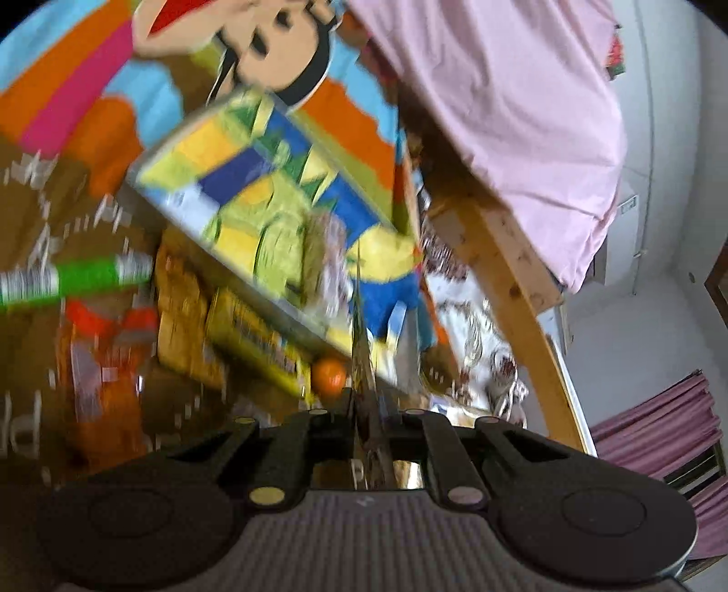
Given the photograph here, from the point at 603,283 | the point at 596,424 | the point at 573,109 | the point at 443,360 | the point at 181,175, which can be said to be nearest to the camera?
the point at 181,175

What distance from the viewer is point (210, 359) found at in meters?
0.202

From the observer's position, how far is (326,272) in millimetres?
327

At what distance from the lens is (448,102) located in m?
0.591

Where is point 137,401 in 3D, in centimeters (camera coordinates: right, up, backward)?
(-12.5, -4.7, -14.9)

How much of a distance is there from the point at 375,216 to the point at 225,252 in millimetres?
270

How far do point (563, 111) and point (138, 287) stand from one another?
0.862 meters

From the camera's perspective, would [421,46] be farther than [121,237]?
Yes

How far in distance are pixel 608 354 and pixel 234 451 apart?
3154mm

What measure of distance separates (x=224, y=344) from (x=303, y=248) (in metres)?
0.175

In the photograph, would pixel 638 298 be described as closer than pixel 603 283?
No

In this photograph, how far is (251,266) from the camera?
28.9cm

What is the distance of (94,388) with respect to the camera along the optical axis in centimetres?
12.2

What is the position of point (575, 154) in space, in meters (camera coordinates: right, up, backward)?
(0.524, 0.408, -0.658)

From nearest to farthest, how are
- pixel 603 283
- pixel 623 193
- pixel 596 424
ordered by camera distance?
pixel 623 193
pixel 603 283
pixel 596 424

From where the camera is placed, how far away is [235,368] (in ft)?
0.734

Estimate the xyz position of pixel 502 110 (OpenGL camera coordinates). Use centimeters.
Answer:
(29.2, 44.3, -58.6)

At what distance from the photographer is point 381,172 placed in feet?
1.763

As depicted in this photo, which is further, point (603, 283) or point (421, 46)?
point (603, 283)

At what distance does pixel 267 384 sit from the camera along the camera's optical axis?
24.6cm

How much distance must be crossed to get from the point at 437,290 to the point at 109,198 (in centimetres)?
51.8

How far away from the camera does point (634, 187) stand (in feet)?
4.432

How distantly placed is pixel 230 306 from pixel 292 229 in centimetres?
15.4
